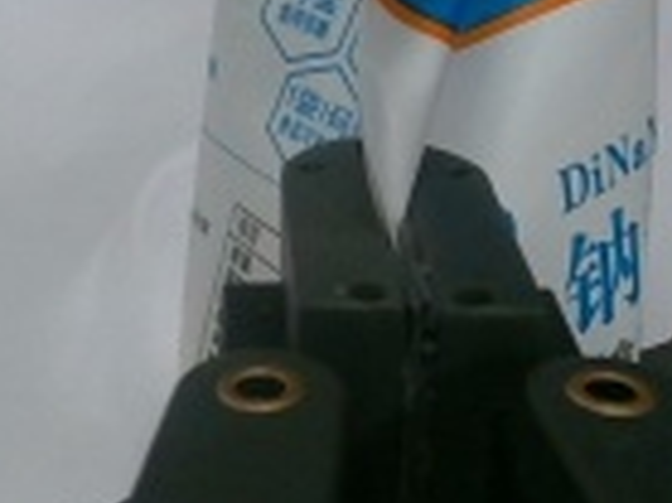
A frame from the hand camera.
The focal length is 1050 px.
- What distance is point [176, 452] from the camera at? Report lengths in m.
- 0.07 metres
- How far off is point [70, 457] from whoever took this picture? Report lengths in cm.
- 28 centimetres
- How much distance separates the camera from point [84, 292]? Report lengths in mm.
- 301 millimetres
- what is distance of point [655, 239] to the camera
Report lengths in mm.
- 345 millimetres
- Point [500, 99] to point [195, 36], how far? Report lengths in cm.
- 25 centimetres
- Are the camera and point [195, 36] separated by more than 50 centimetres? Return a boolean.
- false
